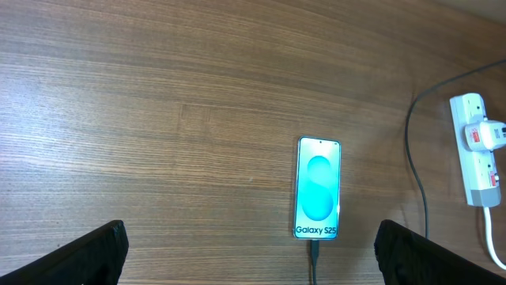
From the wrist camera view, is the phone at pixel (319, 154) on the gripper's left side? no
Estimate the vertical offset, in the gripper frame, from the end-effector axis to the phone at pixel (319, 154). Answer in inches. You'd move 4.4 inches down.
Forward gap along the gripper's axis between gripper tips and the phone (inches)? Something like 10.5 inches.
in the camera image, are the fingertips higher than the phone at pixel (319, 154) No.
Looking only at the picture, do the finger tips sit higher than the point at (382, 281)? Yes.
